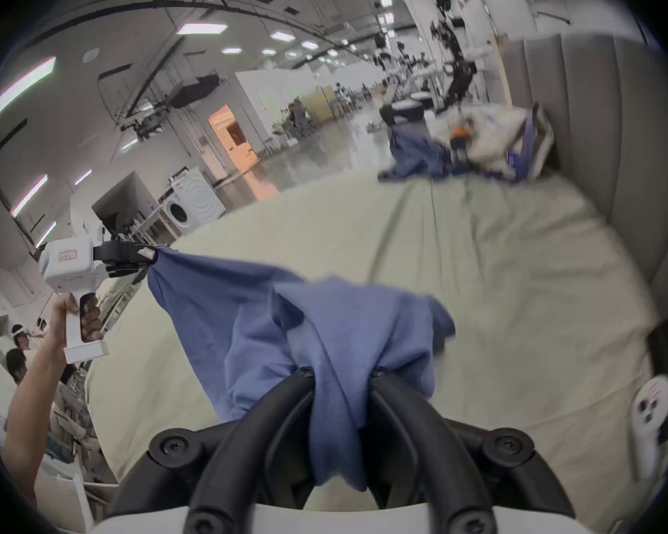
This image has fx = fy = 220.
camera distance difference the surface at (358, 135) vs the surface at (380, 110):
0.52 meters
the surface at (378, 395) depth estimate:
0.07 meters
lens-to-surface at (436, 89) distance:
2.75 meters
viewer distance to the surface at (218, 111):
5.28 meters
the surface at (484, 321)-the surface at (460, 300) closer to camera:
the surface at (484, 321)
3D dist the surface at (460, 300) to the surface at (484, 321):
0.04 meters
